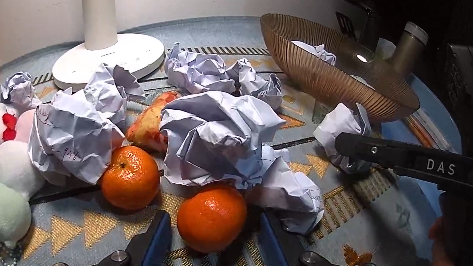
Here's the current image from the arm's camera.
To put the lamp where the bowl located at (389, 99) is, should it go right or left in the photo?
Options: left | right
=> right
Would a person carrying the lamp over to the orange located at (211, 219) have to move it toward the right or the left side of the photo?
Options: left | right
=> right
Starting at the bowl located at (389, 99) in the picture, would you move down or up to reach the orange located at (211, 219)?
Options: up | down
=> down
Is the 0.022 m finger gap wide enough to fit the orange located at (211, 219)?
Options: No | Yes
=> No
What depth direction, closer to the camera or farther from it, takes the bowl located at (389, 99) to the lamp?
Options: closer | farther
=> farther
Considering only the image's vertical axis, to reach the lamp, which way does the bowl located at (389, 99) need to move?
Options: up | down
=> up
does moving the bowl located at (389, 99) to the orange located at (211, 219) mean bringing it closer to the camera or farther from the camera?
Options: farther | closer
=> closer
